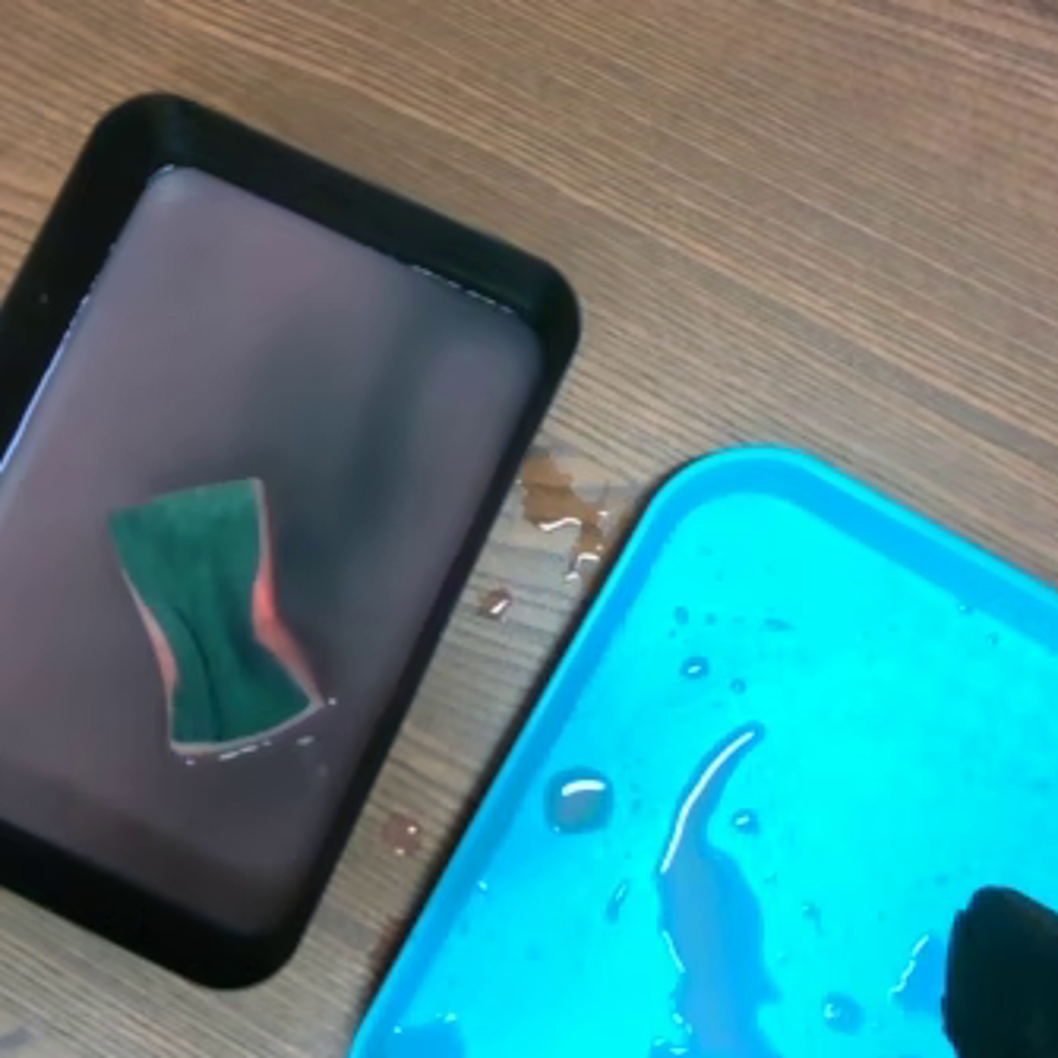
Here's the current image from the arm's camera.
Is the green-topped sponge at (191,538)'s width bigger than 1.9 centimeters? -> yes
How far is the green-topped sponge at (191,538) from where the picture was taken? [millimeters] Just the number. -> 356
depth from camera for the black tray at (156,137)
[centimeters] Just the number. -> 38.1
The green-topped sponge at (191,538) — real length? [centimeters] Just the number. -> 9.0
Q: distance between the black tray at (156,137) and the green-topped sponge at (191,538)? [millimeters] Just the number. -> 154
